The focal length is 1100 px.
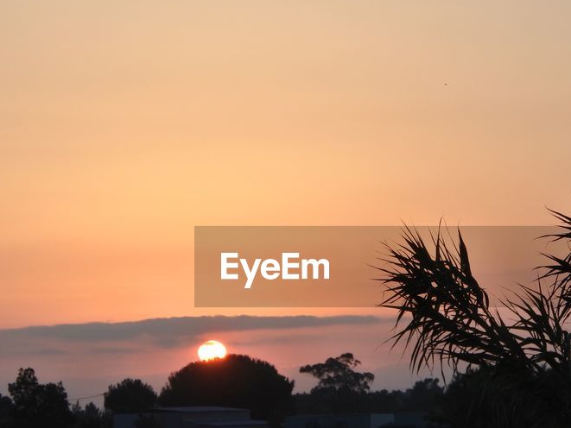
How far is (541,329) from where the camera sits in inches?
400

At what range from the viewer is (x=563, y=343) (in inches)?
395

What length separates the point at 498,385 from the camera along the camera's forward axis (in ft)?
34.1

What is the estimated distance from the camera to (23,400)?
6854 cm

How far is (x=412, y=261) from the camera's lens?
1056 cm

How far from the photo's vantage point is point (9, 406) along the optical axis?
2810 inches

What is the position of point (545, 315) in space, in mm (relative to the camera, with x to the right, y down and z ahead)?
(2454, 957, 10182)

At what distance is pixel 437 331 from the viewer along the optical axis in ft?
34.5

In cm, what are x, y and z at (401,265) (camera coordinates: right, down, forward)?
(112, 50, 1055)

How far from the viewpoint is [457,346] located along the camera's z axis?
1048cm

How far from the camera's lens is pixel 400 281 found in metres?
10.6
